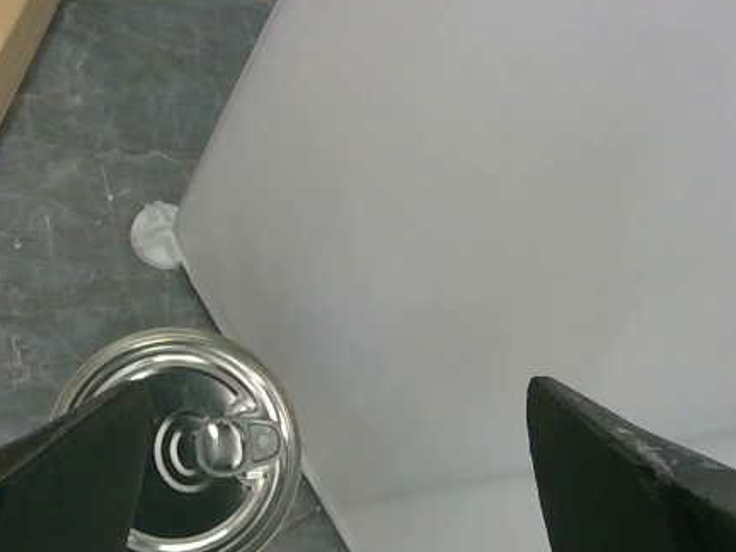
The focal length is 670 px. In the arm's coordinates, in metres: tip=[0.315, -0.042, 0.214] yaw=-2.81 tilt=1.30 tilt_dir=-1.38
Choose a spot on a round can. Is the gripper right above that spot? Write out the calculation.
Round can: pixel (224, 459)
Going straight down, the gripper lands at: (217, 460)
Gap right in the picture: about 0.002 m
Gap up in the picture: about 0.000 m
Picture right, in the arm's axes = (cos(yaw), sin(yaw)) = (cos(-2.81), sin(-2.81)) = (-0.946, -0.326)
Picture up, in the arm's axes = (-sin(yaw), cos(yaw)) = (0.326, -0.946)
Move = gap right * picture right + gap up * picture up = 0.002 * (-0.946, -0.326) + 0.000 * (0.326, -0.946) = (-0.002, -0.001) m
New position = tip + move = (0.315, -0.042) + (-0.002, -0.001) = (0.313, -0.043) m
Length of the move = sqrt((-0.002)^2 + (-0.001)^2) = 0.002 m
Lined up (within 0.02 m)? 0.002 < 0.02, so yes
